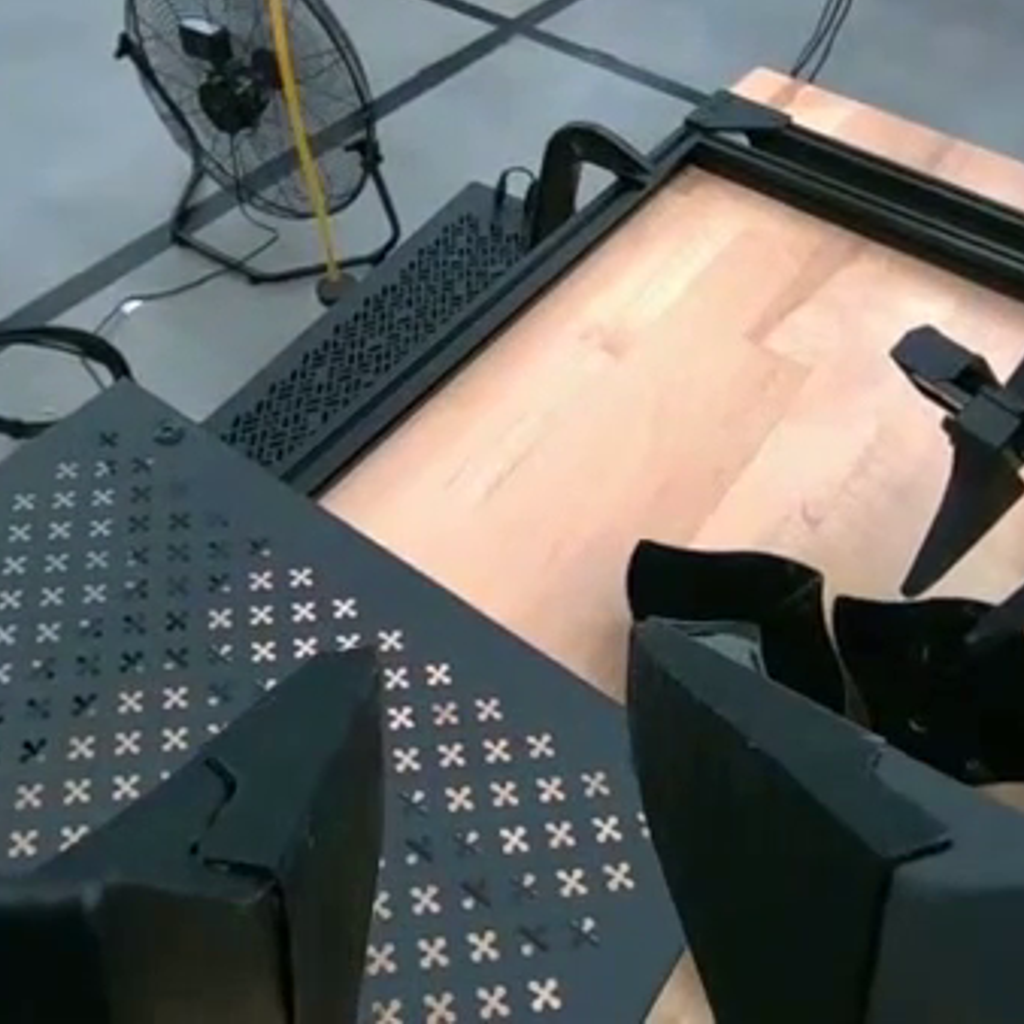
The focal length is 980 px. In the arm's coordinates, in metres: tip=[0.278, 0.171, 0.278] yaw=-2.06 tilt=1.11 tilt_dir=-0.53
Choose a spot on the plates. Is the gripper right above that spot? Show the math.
Plates: at (883, 677)
Going straight down, the gripper lands at: (412, 1010)
Gap right in the picture ≈ 0.217 m
Gap up in the picture ≈ 0.172 m
Picture right, in the arm's axes = (cos(yaw), sin(yaw)) = (cos(-2.06), sin(-2.06)) = (-0.470, -0.883)
Picture up, in the arm's axes = (-sin(yaw), cos(yaw)) = (0.883, -0.470)
Move = gap right · picture right + gap up · picture up = 0.217 · (-0.470, -0.883) + 0.172 · (0.883, -0.470) = (0.050, -0.272) m
Target = tip + move = (0.278, 0.171) + (0.050, -0.272) = (0.328, -0.101) m
Length of the move = √(0.050² + (-0.272)²) = 0.277 m
Lined up (within 0.02 m)? 0.277 ≥ 0.02, so no
